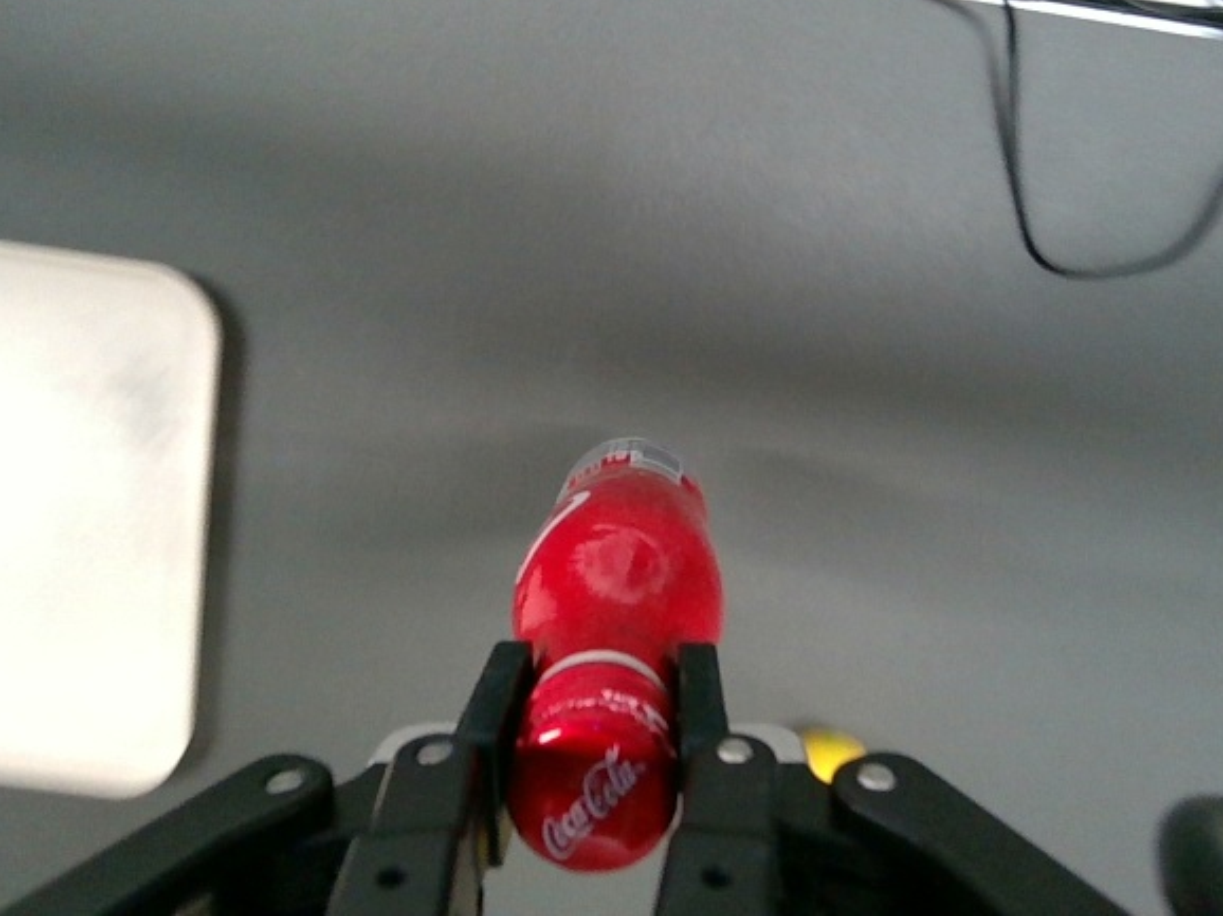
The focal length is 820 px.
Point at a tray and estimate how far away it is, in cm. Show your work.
Pixel: (77, 515)
Edges: (89, 257), (89, 794)
Apparent span = 794 - 257 = 537 px
Real span ~ 28.0 cm
Depth = focal length * real span / apparent span = 820 * 28.0 / 537 = 42.8 cm
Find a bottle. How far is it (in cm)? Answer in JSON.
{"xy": [608, 599], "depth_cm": 15.3}
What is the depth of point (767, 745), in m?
0.109
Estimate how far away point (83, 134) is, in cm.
38.2
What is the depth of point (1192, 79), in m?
0.386
